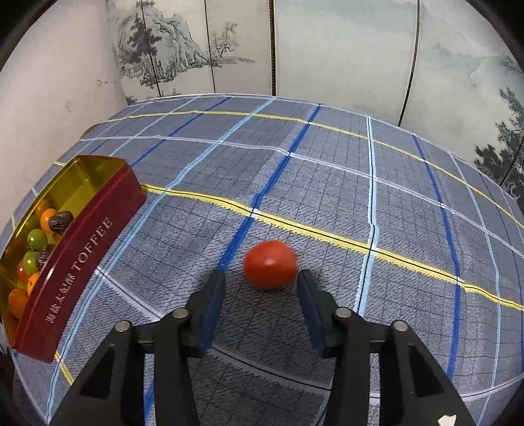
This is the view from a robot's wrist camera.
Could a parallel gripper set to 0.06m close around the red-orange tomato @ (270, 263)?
Yes.
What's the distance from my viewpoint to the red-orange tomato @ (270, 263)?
About 11.5cm.
